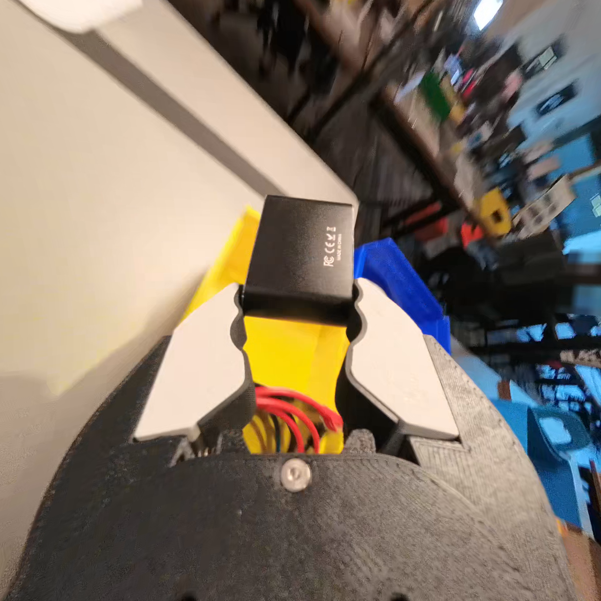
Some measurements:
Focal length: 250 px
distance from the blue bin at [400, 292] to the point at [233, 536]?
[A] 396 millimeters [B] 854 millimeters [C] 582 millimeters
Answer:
[C]
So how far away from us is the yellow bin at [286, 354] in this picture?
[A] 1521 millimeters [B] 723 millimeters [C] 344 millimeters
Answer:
[C]
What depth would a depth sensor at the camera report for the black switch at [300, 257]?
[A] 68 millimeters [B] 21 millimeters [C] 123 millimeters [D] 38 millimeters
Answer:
[C]
